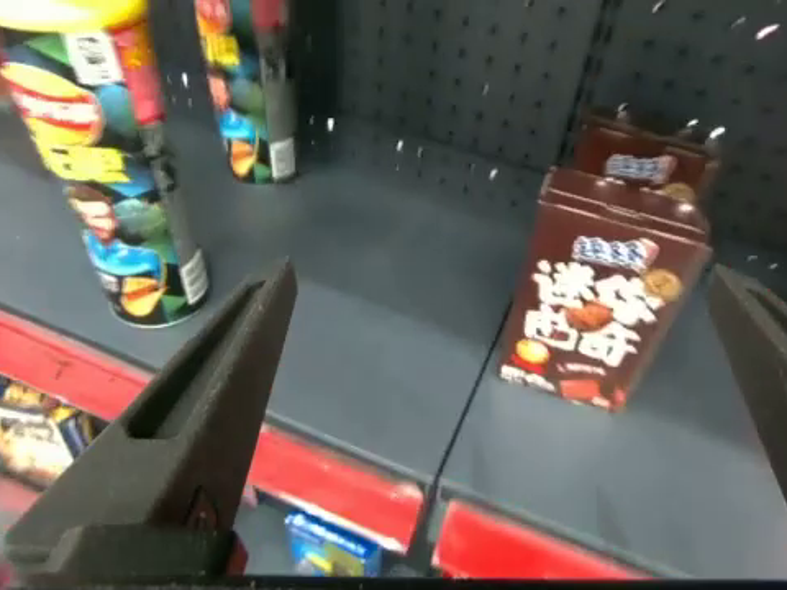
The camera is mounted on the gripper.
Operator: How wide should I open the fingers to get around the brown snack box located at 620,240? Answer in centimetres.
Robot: 8.4
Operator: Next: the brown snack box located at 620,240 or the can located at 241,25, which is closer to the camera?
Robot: brown snack box
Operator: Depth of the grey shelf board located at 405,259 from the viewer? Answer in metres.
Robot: 0.436
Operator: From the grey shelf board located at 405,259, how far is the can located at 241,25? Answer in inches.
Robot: 8.0
